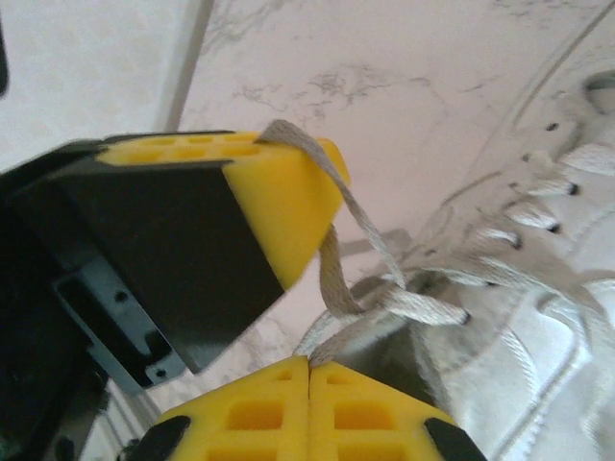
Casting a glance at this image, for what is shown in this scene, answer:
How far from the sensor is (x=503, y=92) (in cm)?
21.7

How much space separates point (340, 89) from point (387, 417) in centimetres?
29.4

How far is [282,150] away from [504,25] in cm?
20.7

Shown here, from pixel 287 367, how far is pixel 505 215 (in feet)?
0.297

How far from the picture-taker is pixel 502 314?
10.9cm

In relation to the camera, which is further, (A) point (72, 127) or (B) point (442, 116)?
(A) point (72, 127)

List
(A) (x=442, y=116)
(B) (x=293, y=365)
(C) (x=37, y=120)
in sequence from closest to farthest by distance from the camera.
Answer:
(B) (x=293, y=365), (A) (x=442, y=116), (C) (x=37, y=120)

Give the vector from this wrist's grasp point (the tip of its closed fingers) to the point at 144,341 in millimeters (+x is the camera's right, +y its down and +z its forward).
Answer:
(-45, -7, 9)

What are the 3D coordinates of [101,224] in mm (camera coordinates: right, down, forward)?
(-44, -2, 80)

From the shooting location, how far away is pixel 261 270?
3.56 inches

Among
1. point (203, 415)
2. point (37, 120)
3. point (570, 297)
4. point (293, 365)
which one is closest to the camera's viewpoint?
point (203, 415)

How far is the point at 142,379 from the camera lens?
0.104m

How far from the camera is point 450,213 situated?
0.157 metres

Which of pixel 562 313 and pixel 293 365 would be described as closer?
pixel 293 365

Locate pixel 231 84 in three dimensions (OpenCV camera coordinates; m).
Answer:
(-0.094, -0.184, 0.464)

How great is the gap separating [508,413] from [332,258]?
0.069m

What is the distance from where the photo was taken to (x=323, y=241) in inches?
4.02

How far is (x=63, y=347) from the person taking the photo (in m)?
0.086

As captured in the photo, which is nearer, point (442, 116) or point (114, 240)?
point (114, 240)

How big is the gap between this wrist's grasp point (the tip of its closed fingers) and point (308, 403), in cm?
2.5

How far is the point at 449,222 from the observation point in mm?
151

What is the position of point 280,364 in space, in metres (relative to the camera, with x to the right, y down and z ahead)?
(-0.006, 0.030, 0.085)

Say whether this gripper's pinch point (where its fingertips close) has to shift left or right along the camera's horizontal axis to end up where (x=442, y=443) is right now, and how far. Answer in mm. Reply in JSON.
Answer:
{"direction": "right", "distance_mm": 20}

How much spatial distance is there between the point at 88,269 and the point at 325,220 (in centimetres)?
5.9

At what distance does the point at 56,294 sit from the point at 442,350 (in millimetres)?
100

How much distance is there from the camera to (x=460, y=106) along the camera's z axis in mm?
234

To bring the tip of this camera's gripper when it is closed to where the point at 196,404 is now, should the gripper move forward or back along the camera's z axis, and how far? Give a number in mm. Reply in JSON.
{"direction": "back", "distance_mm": 25}
